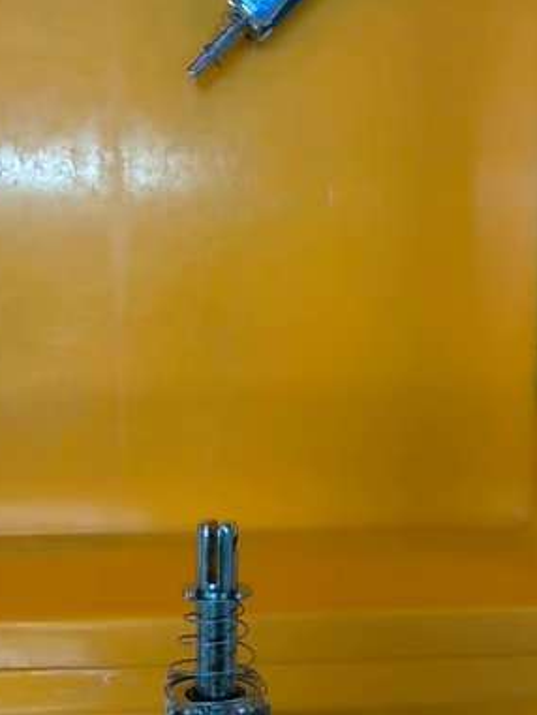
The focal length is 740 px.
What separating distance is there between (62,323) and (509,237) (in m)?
0.161

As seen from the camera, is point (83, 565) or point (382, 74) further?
point (382, 74)

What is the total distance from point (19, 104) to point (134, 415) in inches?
4.42

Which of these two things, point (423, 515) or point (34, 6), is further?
point (423, 515)

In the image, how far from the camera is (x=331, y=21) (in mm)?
260

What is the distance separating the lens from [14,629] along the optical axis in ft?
0.655

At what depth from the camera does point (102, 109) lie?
0.254 metres

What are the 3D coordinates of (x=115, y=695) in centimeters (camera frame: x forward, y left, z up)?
(20.4, 4.4, -9.8)

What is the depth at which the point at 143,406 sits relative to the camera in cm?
26.3

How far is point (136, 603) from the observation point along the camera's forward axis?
0.213 meters

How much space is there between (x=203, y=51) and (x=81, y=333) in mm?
101

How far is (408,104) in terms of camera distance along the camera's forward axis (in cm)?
26.4

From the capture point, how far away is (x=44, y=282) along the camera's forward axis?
25.6 cm

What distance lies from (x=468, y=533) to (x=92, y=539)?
0.138m

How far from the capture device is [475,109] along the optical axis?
0.875ft

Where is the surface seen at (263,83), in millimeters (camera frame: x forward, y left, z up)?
(259, 2, 92)

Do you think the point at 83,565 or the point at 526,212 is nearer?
the point at 83,565

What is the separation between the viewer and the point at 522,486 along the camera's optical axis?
0.278 m

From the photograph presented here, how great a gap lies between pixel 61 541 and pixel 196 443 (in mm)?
61

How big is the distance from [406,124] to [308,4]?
0.168ft

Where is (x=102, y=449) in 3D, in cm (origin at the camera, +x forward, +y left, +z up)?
(26.2, 6.0, -3.3)
